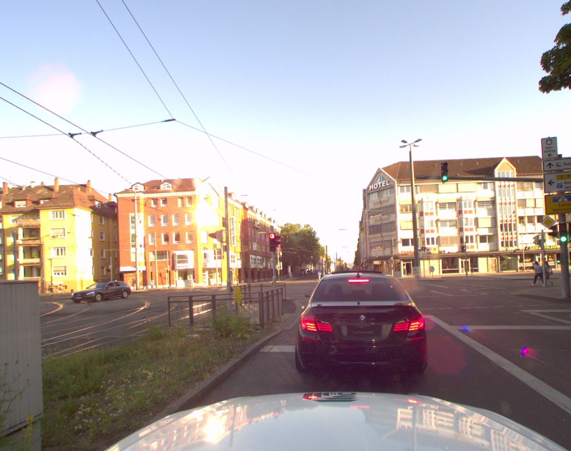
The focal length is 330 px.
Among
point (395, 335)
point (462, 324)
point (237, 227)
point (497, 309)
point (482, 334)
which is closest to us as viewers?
point (395, 335)

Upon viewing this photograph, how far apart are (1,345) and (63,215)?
70.3 m

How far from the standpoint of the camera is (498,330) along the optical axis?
22.5 feet

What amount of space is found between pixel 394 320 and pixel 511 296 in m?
14.2

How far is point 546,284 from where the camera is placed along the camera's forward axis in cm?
1781

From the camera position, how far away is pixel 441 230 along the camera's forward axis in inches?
2144

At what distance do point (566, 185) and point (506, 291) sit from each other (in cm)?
643

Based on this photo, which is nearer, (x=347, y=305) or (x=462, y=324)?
(x=347, y=305)

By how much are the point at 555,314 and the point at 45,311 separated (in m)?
11.7

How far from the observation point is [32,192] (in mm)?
73612

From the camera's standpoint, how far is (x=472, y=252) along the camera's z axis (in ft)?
171

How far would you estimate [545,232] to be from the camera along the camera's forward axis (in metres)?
18.4

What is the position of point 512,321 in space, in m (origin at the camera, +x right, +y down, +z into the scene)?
(6.14, 2.51, 7.92)

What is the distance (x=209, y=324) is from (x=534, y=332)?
822cm

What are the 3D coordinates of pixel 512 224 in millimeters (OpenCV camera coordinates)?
(40173, -368, 53883)

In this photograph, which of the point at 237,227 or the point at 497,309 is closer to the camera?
the point at 497,309

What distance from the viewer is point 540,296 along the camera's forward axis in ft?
43.2

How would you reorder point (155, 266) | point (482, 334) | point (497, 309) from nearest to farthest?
point (482, 334) → point (497, 309) → point (155, 266)

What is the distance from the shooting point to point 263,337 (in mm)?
6995

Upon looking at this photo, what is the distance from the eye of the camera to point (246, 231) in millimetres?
78715

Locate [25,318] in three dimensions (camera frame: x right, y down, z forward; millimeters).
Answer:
(-1955, 715, 2701)

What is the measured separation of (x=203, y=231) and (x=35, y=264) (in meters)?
29.1
